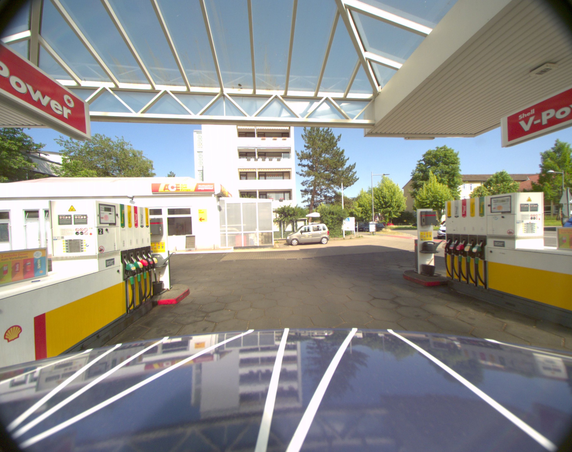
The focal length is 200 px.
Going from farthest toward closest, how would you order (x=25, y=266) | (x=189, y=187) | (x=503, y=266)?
(x=189, y=187), (x=503, y=266), (x=25, y=266)

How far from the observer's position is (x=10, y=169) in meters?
18.4

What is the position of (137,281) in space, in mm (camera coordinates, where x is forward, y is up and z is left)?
(3333, -889, 2477)

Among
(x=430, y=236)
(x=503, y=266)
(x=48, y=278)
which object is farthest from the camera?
(x=430, y=236)

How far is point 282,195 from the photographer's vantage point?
90.4ft

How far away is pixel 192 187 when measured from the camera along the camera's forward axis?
12.6 meters

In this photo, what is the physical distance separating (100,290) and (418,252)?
6457 mm

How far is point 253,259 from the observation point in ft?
33.1

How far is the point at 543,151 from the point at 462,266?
5690 cm

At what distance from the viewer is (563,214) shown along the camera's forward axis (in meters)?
9.72

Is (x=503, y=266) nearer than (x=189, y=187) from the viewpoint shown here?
Yes

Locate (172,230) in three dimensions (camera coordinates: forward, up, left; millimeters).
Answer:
(17349, -211, 9951)

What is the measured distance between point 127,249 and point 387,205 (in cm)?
3152

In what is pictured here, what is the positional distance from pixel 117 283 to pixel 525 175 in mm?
102065

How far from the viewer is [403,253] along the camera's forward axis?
33.6ft

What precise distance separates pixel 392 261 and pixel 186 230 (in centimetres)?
1584

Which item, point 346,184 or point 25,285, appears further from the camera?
point 346,184

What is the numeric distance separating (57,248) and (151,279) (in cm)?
155

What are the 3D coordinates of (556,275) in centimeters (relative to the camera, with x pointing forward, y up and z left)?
(277, -66, -372)

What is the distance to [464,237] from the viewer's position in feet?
13.2

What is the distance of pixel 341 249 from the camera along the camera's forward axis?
12868 millimetres

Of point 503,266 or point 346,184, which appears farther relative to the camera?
point 346,184

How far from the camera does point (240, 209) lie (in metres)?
13.7
